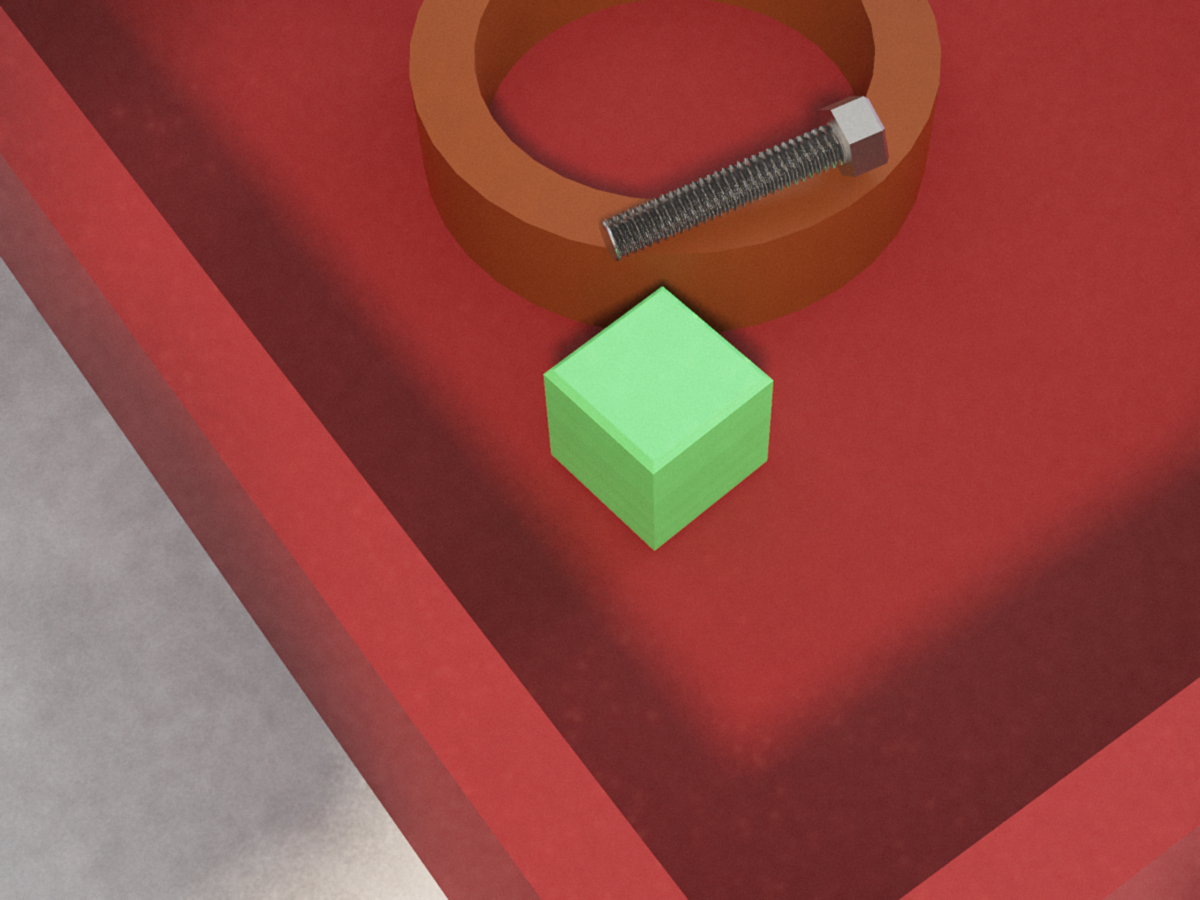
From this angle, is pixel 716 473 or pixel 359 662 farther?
pixel 716 473

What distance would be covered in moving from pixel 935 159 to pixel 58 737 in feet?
0.647

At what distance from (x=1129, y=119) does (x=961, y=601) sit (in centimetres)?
11.7

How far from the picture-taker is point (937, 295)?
361 mm

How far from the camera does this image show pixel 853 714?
31.5 centimetres

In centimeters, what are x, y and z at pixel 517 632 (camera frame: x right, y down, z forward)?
(-1.4, 3.1, 32.5)

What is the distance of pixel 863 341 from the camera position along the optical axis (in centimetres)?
35.6

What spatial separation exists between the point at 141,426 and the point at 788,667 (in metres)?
0.115

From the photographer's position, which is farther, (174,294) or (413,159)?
(413,159)

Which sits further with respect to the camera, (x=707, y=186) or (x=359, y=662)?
(x=707, y=186)

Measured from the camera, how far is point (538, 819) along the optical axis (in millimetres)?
230

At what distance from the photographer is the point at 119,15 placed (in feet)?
1.340

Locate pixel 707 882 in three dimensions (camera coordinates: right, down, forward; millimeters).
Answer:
(17, 67, 300)

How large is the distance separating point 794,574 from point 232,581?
0.096m

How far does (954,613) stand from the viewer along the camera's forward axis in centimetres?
32.5

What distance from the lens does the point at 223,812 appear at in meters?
0.312

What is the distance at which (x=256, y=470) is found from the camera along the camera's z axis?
259 mm

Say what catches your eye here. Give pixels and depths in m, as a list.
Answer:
- bolt (759, 176): 0.335 m
